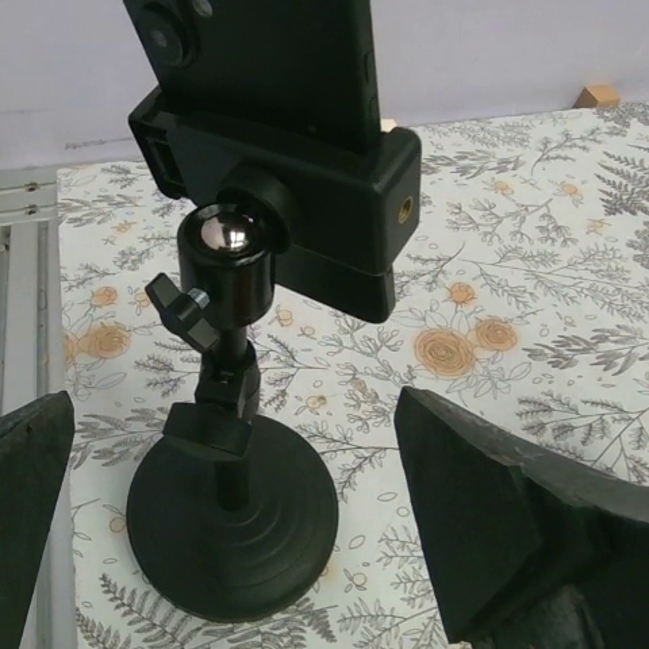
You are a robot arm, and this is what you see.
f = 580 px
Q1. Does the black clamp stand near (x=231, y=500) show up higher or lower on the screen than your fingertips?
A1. Lower.

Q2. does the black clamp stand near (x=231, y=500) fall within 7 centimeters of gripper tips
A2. No

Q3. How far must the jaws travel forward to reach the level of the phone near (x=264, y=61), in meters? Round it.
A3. Approx. 0.06 meters.

